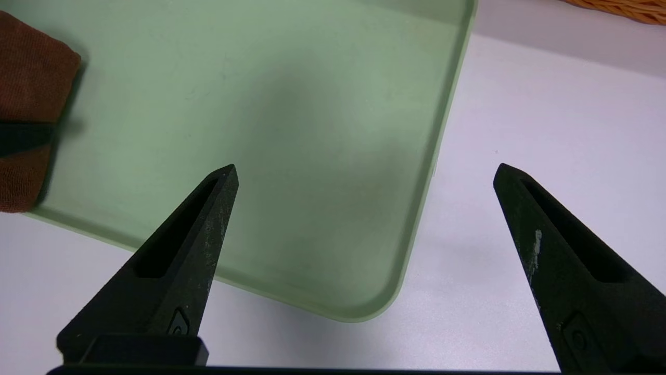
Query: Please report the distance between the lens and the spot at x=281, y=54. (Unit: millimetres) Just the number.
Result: 258
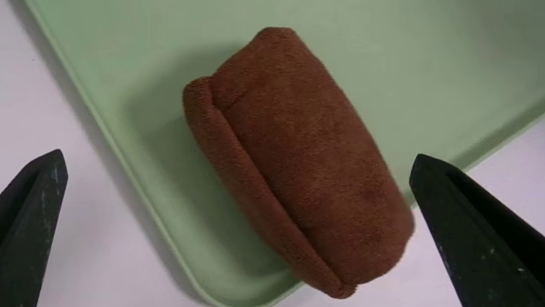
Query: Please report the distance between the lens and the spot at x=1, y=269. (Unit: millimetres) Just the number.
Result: 75
